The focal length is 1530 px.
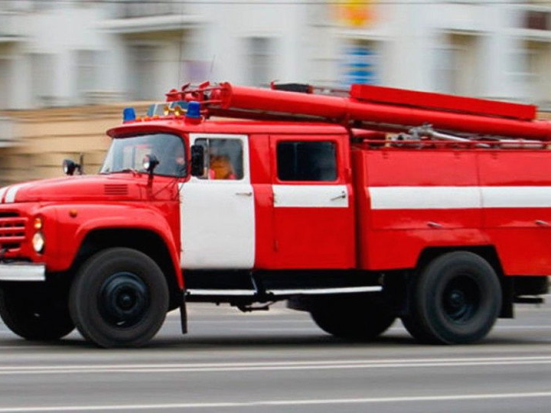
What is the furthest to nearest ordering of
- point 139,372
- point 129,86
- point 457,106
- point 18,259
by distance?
point 129,86 → point 457,106 → point 18,259 → point 139,372

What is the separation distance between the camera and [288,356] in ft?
45.4

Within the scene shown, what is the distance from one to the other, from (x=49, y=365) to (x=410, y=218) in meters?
4.65

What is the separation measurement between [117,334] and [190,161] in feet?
6.09

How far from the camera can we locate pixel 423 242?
15.4 meters

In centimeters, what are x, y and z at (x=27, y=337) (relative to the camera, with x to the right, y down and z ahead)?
(-245, 130, 1512)

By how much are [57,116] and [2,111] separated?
224 centimetres

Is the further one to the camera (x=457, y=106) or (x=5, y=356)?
(x=457, y=106)

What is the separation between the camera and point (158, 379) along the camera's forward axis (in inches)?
444

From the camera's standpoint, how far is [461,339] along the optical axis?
15.5m

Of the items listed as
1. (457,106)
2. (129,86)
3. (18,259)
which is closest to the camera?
(18,259)

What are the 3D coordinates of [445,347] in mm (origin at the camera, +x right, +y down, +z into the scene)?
(1693, 1404, 15260)

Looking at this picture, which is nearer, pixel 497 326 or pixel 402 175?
pixel 402 175

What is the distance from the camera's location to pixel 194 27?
138ft

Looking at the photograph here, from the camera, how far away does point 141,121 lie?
1517 cm

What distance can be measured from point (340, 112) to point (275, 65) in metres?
26.0

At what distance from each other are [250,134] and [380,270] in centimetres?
193

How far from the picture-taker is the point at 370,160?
1528 centimetres

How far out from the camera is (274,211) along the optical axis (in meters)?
14.8

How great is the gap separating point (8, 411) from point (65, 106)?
35069mm

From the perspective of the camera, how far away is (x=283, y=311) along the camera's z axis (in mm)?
22877

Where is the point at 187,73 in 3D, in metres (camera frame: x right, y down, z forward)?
(-2.45, -3.70, 42.42)

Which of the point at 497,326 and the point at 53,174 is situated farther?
the point at 53,174
